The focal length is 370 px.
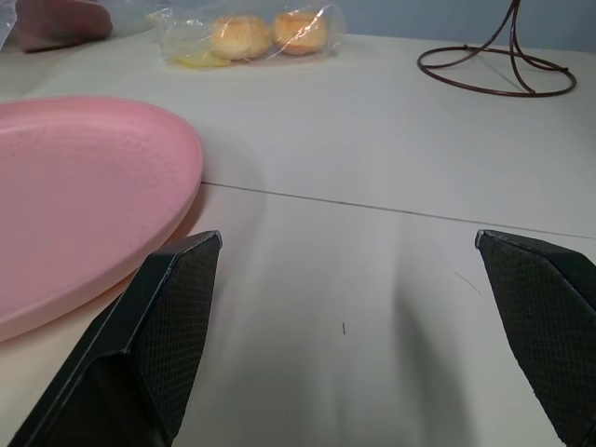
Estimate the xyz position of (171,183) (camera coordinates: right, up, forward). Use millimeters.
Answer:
(-68, 22, 207)

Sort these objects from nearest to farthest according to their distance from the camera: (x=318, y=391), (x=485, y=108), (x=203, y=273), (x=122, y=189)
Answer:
(x=203, y=273) < (x=318, y=391) < (x=122, y=189) < (x=485, y=108)

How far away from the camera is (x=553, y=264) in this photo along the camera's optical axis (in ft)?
0.236

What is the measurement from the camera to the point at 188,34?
0.378 metres

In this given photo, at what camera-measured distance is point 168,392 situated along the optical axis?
0.221 ft

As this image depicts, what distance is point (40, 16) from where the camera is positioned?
1.275 feet

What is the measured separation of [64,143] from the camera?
0.800ft

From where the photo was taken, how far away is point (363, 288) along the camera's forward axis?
163mm

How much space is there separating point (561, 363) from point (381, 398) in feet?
0.225

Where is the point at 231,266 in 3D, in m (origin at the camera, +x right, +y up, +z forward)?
(-0.028, -0.020, 0.169)

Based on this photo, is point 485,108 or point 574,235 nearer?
point 574,235

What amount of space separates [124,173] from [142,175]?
0.043 feet

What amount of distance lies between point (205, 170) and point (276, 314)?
114mm

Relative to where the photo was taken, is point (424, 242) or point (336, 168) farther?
point (336, 168)

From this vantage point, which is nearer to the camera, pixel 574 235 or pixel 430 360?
pixel 430 360

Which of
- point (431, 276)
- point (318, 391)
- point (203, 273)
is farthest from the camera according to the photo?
point (431, 276)

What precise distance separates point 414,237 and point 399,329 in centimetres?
5.9

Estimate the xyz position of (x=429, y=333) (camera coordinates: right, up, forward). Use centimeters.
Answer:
(5.4, -4.4, 14.5)

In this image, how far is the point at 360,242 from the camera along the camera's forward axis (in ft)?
0.610

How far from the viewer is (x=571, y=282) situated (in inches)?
2.64

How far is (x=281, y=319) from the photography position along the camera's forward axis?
0.149 meters

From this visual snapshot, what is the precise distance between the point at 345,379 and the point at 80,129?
236 millimetres

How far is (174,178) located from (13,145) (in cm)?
12.4
